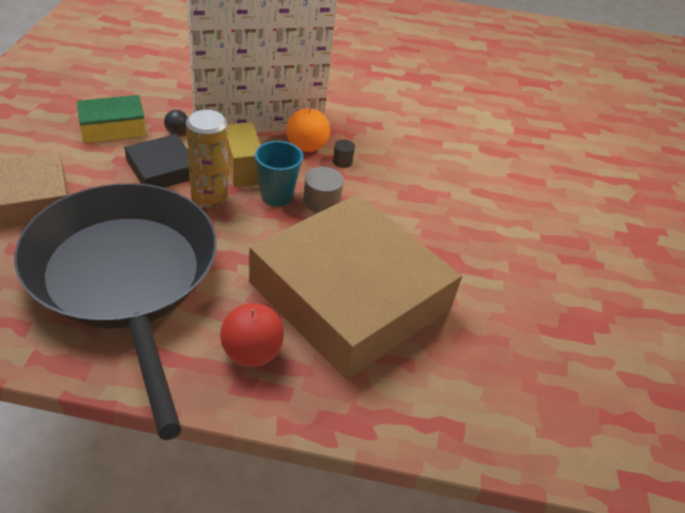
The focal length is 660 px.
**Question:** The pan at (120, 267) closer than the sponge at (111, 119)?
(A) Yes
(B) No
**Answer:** A

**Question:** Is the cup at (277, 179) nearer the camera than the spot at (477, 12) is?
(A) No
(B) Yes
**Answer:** B

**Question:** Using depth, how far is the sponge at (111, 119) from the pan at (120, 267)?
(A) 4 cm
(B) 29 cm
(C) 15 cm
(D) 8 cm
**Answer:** B

